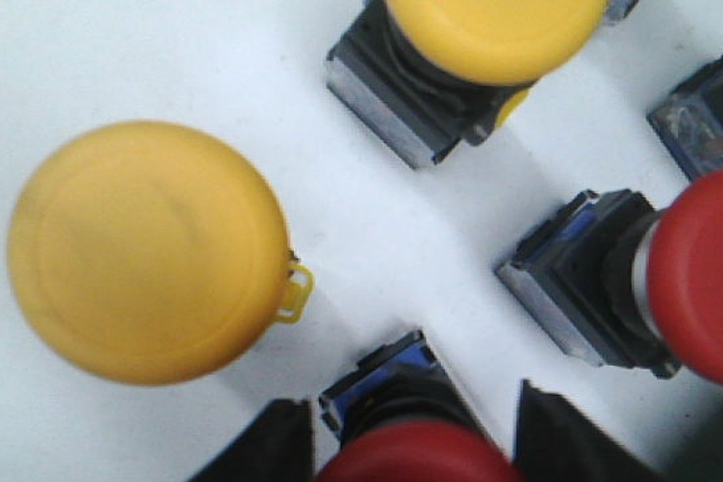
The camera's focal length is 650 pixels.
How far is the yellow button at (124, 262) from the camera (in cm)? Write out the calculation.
Real size ≈ 3.7 cm
Opposite edges: (22, 306), (275, 198)
Size in pixels = sqrt((275 - 22)^2 + (306 - 198)^2) = 275 px
Depth = focal length * real size / size in pixels = 650 * 3.7 / 275 = 8.7 cm
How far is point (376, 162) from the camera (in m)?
0.175
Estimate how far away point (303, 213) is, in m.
0.171
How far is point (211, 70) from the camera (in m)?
0.166
